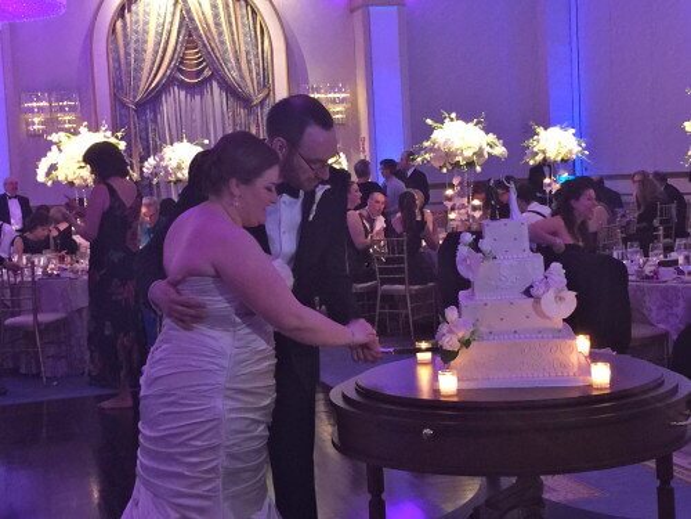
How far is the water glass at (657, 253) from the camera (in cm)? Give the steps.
Opposite edges: (656, 242), (656, 262)
True size ~ 13.0 cm
Size in pixels = 262 - 242 = 20 px
Focal length ~ 1060 px
Distance from the camera = focal length * true size / size in pixels = 1060 * 13.0 / 20 = 689.0 cm
